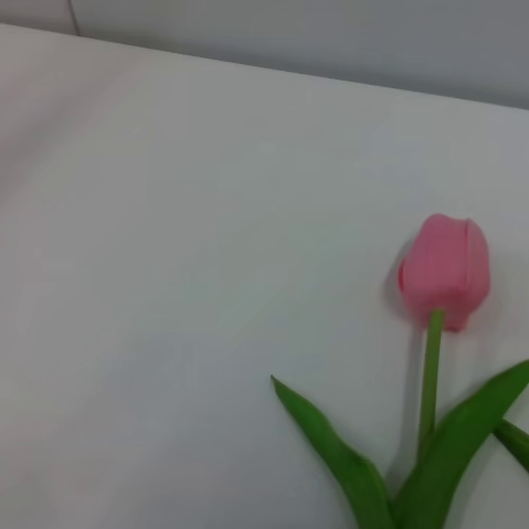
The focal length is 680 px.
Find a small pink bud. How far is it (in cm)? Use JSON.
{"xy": [444, 271], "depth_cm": 29.5}
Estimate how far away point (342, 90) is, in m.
0.417
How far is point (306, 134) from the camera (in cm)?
39.7
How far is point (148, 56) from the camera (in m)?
0.459
